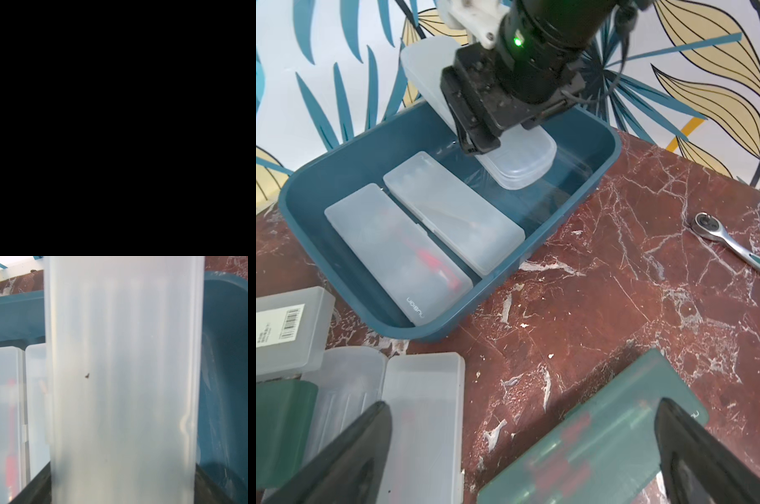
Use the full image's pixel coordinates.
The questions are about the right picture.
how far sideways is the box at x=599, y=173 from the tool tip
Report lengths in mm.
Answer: Right 90 mm.
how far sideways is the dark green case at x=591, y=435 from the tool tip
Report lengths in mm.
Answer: Right 58 mm.
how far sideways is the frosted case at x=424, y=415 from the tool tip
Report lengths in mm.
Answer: Left 84 mm.
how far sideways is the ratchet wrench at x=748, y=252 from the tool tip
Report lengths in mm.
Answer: Right 284 mm.
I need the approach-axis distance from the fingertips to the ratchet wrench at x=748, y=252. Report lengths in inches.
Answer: 9.9 in.
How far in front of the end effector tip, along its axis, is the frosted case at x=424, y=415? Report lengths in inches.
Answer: 3.8 in.
